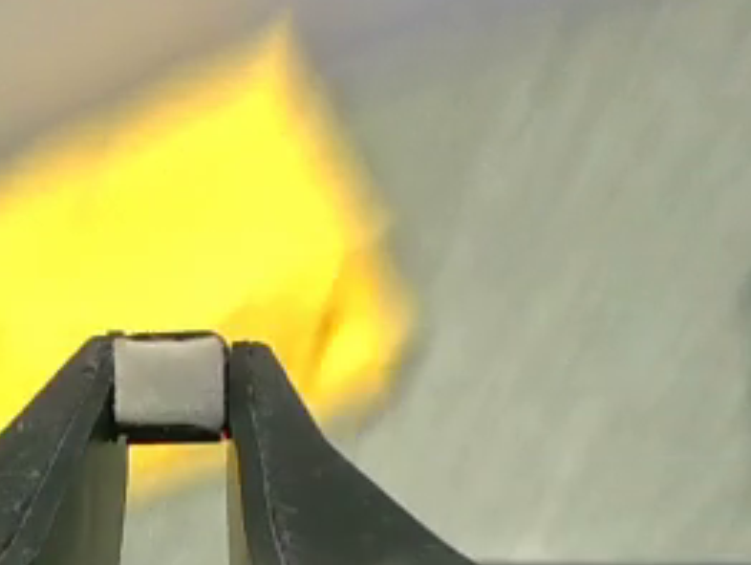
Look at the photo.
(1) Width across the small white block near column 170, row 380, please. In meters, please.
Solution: Roughly 0.012m.
